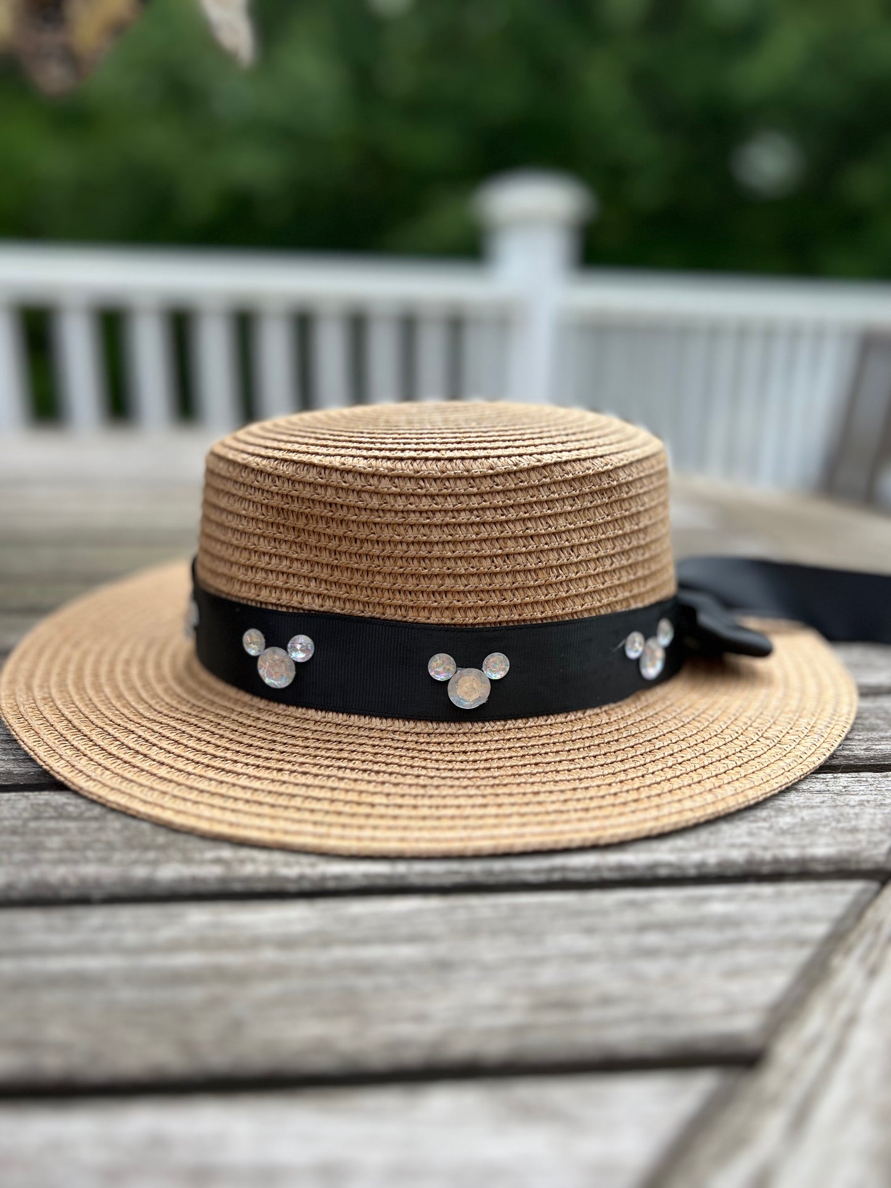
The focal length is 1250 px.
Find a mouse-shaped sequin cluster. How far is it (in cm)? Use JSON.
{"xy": [468, 679], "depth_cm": 49.8}
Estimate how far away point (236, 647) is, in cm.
51.9
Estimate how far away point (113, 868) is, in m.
0.455
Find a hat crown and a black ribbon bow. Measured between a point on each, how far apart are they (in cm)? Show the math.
Hat crown: at (439, 512), depth: about 49.5 cm
Black ribbon bow: at (715, 627), depth: about 54.5 cm
Difference across the image: about 12.9 cm
Depth difference = 54.5 - 49.5 = 5.0 cm
Total distance = sqrt(difference across the image^2 + depth difference^2) = sqrt(12.9^2 + 5.0^2) = 13.8 cm
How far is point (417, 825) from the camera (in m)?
0.464
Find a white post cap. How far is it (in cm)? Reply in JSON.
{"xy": [534, 200], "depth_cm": 116.1}
